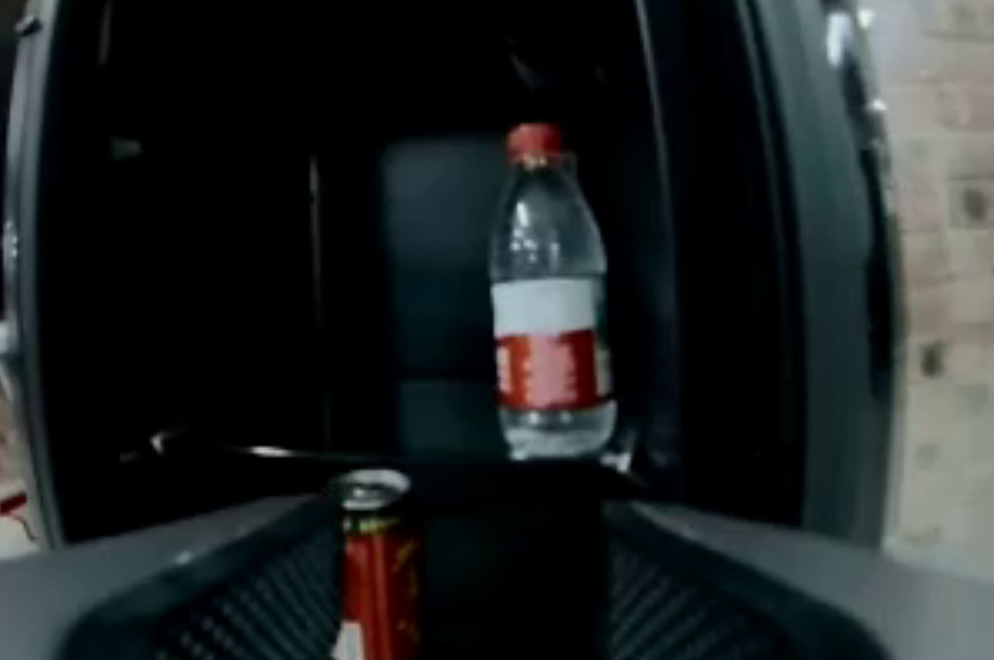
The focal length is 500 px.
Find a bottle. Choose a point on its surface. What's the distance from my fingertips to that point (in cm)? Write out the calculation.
Where the fingertips would meet: at (428, 506), depth: about 10.7 cm
Bottle: at (555, 391), depth: about 24.2 cm
Ahead = object depth - fingertip depth = 24.2 - 10.7 = 13.5 cm
Right of the fingertips: about 5.4 cm
Down from the fingertips: about 0.7 cm
Straight-line distance = sqrt(ahead^2 + right^2 + down^2) = sqrt(13.5^2 + 5.4^2 + 0.7^2) = 14.6 cm
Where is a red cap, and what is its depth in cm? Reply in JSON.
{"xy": [538, 138], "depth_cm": 26.8}
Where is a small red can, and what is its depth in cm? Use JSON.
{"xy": [381, 548], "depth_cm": 25.4}
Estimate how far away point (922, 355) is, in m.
0.471
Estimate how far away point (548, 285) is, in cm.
24.7
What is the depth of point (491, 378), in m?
0.495
